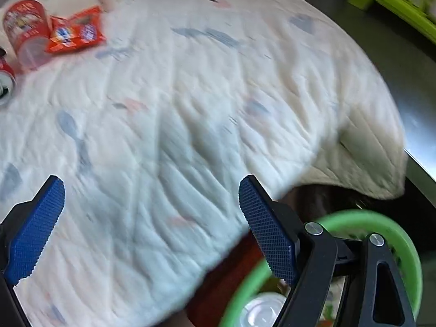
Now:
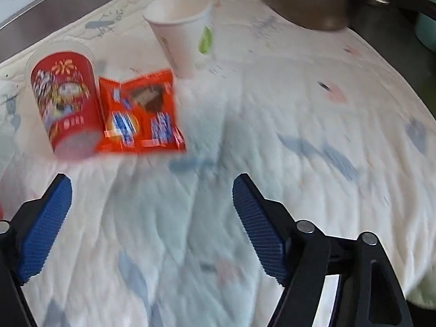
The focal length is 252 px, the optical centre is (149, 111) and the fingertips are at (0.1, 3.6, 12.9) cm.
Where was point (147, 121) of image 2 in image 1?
[79, 29]
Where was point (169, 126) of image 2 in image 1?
[94, 31]
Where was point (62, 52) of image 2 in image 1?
[24, 0]
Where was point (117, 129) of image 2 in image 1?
[60, 35]
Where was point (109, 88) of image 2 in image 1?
[56, 19]
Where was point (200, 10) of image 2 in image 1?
out of view
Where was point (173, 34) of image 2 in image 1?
out of view
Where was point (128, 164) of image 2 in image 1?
[68, 62]
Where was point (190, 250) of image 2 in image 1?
[108, 99]
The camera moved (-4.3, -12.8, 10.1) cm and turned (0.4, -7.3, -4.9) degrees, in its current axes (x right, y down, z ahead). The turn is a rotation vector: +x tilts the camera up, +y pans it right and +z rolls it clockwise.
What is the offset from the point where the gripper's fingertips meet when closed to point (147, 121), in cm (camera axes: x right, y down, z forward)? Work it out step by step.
Same point in image 1: (79, 29)
Lens distortion: too large to triangulate
Estimated depth ≈ 23.9 cm
Right of the camera = (x − centre x) × depth / focal length = (147 − 149) × 23.9 / 252 = -0.2 cm
Down from the camera = (y − centre y) × depth / focal length = (121 − 111) × 23.9 / 252 = 0.9 cm
Offset = (right, down, depth) − fingertips = (-0.2, 0.9, 23.9) − (0.1, 3.6, 12.9) = (-0.3, -2.7, 11.0) cm
Between the fingers? no
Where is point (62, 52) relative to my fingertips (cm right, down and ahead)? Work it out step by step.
Same point in image 1: (24, 0)
Lens distortion: too large to triangulate
Estimated depth ≈ 26.9 cm
Right of the camera ≈ -10.0 cm
Down from the camera ≈ -6.7 cm
Offset = (right, down, depth) − fingertips = (-10.0, -6.7, 26.9) − (0.1, 3.6, 12.9) = (-10.1, -10.3, 14.0) cm
Between the fingers? no
